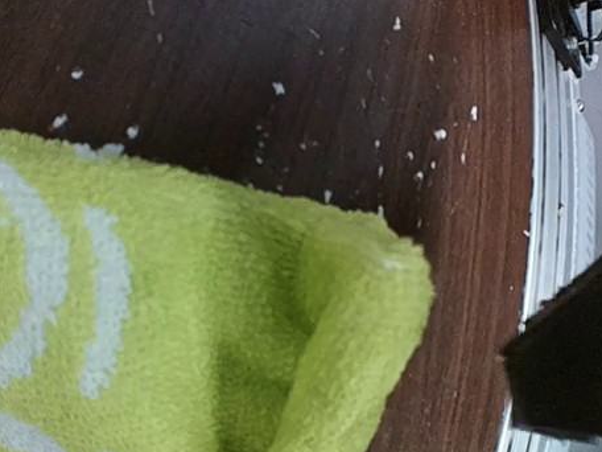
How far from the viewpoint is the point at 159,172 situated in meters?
0.07

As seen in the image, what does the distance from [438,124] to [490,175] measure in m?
0.04

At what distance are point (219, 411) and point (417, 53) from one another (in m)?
0.13

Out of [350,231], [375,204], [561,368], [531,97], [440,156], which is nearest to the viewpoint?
[561,368]

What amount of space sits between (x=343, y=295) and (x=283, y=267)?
1.2 cm

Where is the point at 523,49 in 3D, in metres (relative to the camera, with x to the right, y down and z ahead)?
(0.130, -0.107, 0.227)

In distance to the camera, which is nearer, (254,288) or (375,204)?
(254,288)

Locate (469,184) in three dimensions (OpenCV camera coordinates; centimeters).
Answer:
(6.4, -1.7, 16.0)

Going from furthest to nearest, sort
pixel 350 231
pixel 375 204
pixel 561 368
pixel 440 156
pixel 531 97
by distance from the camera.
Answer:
pixel 531 97, pixel 440 156, pixel 375 204, pixel 350 231, pixel 561 368

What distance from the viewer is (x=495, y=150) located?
0.18 meters

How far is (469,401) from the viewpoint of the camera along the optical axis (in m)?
0.15

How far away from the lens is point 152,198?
63 millimetres

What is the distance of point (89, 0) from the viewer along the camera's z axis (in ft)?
0.24

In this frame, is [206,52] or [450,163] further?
[450,163]

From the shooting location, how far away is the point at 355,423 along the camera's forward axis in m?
0.07

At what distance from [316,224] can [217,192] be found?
0.02 m

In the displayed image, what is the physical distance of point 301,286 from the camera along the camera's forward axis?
7.6 centimetres

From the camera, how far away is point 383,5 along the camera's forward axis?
135 mm

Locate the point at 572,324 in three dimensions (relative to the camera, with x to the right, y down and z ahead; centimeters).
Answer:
(4.1, 1.4, 5.7)

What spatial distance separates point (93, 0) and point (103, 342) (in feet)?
0.21

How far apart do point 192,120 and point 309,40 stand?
1.73 inches

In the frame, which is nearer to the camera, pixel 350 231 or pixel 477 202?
pixel 350 231

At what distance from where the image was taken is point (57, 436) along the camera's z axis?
0.169 ft
